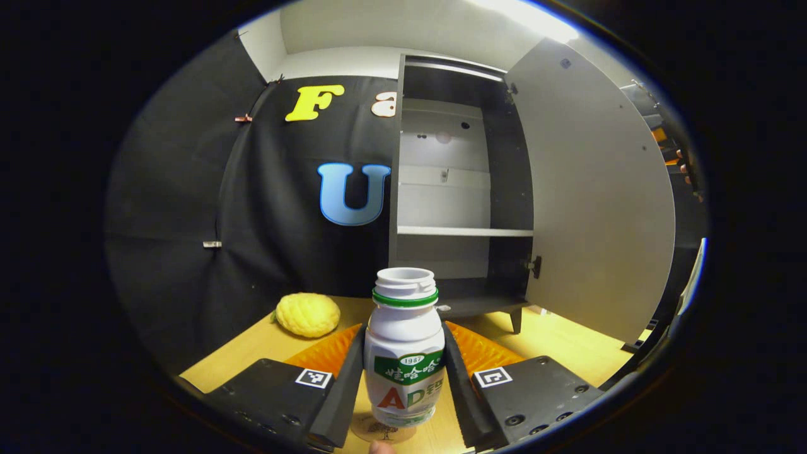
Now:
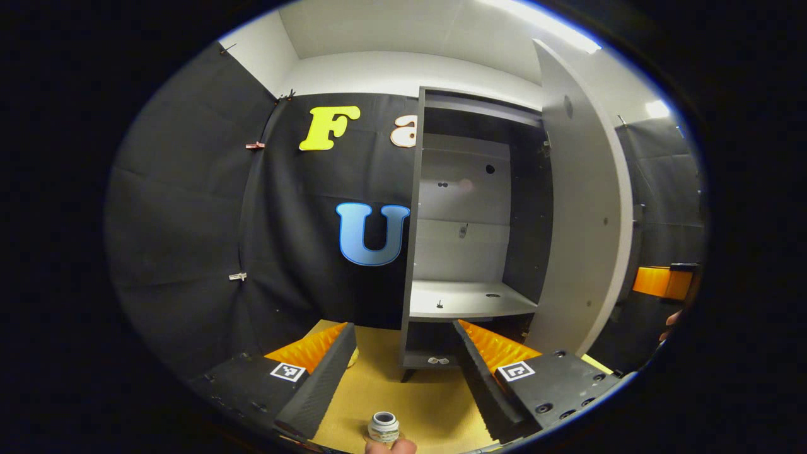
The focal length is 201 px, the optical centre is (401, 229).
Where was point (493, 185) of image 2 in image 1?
[469, 138]
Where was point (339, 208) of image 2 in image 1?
[321, 168]
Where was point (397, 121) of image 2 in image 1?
[378, 96]
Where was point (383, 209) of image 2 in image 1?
[364, 168]
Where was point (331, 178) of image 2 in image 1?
[314, 143]
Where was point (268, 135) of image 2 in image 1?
[256, 110]
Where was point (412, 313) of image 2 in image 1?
[400, 228]
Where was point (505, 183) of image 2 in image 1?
[481, 137]
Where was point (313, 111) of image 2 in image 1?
[300, 90]
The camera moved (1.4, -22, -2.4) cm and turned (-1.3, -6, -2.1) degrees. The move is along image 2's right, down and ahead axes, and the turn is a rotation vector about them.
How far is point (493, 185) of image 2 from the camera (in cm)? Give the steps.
Same point in image 1: (469, 138)
Lens distortion: too large to triangulate
Estimated depth ≈ 67.7 cm
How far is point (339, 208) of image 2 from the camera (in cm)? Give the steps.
Same point in image 1: (321, 168)
Lens distortion: too large to triangulate
Estimated depth ≈ 83.5 cm
